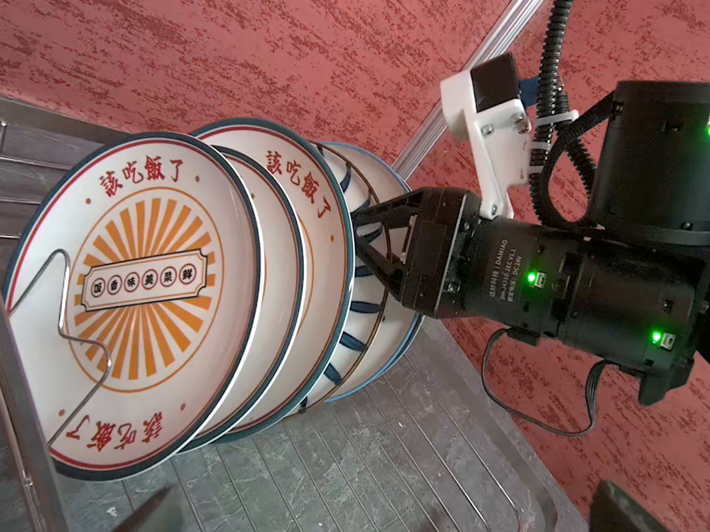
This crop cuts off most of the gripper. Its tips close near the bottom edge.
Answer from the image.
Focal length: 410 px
how far should the hand go to the side and up or down to be in front of the blue-rimmed plate at [148, 215]
(Unit: inches) Format: JSON Count right and up as positive. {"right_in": -5.5, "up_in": 0.2}
how far should the hand go to the side and up or down to be in front of the rack at [412, 523]
(Unit: inches) Format: JSON Count right and up as positive. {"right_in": 1.1, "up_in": -10.9}
Suppose you drive the end effector forward by 3in. Would you still come up short of the rack at [412, 523]? Format: JSON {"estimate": true}
I need the approach-axis distance from the fingertips to the blue-rimmed plate at [148, 215]. (Unit: inches) Format: JSON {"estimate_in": 7.0}
